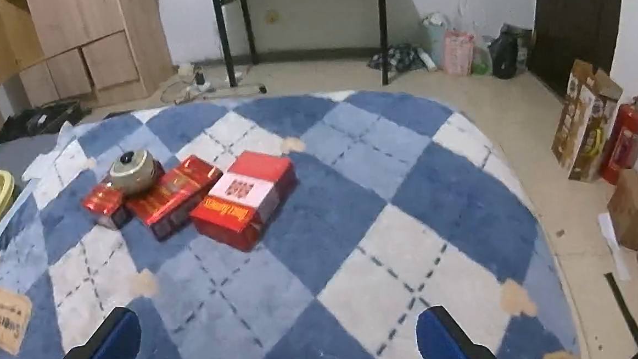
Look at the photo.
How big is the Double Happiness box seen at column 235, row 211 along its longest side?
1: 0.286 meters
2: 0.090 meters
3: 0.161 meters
2: 0.090 meters
